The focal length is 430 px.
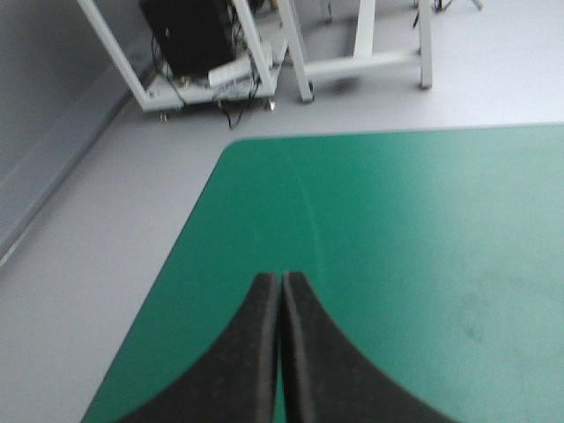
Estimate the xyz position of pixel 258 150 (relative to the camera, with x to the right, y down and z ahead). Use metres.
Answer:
(-0.027, -0.055, 0.599)

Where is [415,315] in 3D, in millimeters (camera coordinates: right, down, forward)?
(118, 108, 376)

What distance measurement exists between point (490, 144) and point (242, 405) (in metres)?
0.518

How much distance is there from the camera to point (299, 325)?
0.088 meters

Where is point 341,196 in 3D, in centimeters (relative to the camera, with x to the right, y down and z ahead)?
(7.2, 0.8, 50.0)

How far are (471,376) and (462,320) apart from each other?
0.153ft

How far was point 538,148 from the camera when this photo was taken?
486 mm

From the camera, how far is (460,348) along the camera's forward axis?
0.349 meters

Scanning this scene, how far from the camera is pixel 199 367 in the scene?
7.4cm

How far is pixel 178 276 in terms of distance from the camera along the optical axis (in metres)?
0.471

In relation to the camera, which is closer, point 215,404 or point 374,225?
point 215,404

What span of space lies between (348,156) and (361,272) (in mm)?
177

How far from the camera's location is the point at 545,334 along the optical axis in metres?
0.342

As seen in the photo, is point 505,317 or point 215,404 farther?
point 505,317

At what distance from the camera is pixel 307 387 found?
67 mm

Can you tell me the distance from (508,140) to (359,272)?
0.246 meters

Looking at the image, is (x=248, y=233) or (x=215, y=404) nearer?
(x=215, y=404)

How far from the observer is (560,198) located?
0.431 m

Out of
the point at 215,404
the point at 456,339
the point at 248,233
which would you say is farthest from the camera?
the point at 248,233

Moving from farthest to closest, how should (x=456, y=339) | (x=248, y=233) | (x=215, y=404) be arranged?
(x=248, y=233) > (x=456, y=339) > (x=215, y=404)

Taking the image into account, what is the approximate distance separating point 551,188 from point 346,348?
1.469 feet

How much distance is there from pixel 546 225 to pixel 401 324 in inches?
6.80

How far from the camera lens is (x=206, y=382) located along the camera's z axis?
68mm
